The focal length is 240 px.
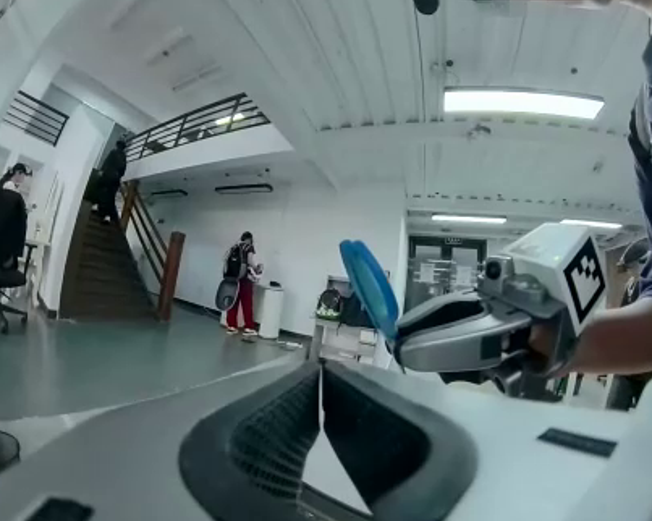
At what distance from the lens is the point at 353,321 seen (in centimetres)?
299.2

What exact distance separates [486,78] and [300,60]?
1.511 meters

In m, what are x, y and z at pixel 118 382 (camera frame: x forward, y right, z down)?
(1.200, -1.320, 0.817)

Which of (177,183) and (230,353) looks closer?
(230,353)

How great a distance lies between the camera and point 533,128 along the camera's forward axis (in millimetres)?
1756

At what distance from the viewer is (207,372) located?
1.781 meters

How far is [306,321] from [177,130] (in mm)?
4539

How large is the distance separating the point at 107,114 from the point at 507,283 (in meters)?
9.594

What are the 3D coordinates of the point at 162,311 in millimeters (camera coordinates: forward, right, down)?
(2948, -2233, 734)

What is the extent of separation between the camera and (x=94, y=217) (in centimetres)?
320.4

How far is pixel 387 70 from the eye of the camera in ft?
5.197

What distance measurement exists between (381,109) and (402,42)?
0.763m

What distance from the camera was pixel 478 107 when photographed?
1.328 m

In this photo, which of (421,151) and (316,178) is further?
(316,178)

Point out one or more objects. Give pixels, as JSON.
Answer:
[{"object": "scissors", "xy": [368, 290]}]

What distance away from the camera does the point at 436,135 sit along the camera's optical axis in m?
2.097

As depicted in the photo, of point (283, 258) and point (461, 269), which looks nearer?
point (283, 258)

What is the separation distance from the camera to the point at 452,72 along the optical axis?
1.456 meters
